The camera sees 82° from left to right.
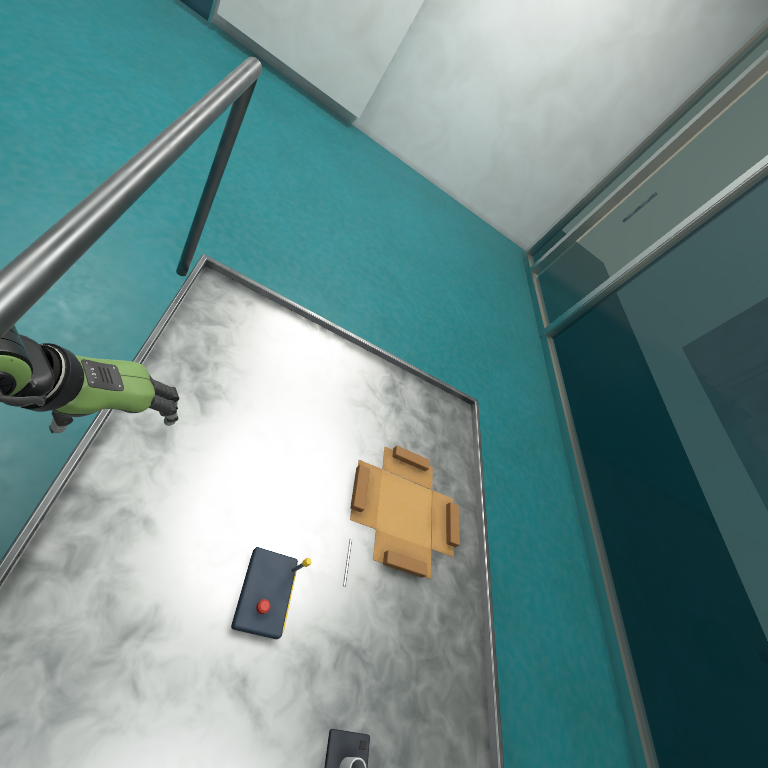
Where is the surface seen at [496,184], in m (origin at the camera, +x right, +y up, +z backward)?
(1.209, 2.144, -4.755)

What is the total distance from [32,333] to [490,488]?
234.3cm

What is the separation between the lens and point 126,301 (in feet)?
6.455

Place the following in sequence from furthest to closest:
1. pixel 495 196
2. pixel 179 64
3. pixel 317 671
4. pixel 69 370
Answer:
pixel 495 196, pixel 179 64, pixel 317 671, pixel 69 370

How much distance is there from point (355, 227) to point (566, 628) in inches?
117.03

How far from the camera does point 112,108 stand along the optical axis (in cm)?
259.6

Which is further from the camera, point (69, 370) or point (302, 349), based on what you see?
point (302, 349)

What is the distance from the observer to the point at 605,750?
2.101m

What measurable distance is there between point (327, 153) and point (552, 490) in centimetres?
325.6

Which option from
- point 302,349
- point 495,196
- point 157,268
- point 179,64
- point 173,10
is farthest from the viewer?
point 495,196

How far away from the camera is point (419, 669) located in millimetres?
904

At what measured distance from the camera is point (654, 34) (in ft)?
12.222

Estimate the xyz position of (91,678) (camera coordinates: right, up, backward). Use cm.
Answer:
(-41.7, -41.9, -63.0)

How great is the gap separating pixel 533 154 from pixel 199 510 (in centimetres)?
485.5

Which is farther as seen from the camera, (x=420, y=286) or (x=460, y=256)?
(x=460, y=256)

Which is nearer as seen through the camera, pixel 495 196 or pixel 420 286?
pixel 420 286

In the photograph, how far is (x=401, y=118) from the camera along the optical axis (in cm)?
436.3

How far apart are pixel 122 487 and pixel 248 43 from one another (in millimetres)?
4668

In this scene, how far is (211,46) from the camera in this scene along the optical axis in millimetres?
3679

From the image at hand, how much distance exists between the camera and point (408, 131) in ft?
14.582

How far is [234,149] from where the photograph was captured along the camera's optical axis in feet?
10.051

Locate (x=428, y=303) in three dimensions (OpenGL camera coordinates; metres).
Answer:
(0.342, 0.618, -3.400)

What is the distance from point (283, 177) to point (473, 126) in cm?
223.1
